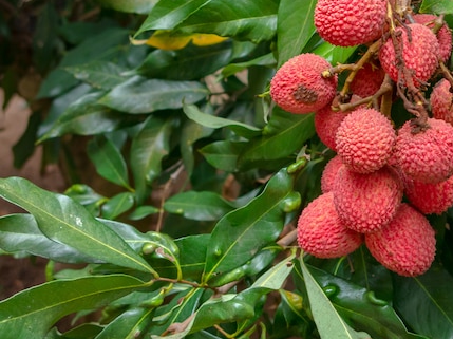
Estimate the camera's range to the red lychee fruit at pixel column 404, row 243. Round it. -> 0.50 m
Judging by the image, how wide do you think the red lychee fruit at pixel column 404, row 243 is? Round it. -> 0.03 m
Give me the direct distance from the lychee fruit cluster at pixel column 367, row 131 to the red lychee fruit at pixel column 404, row 243. Round it. -> 0.07 m
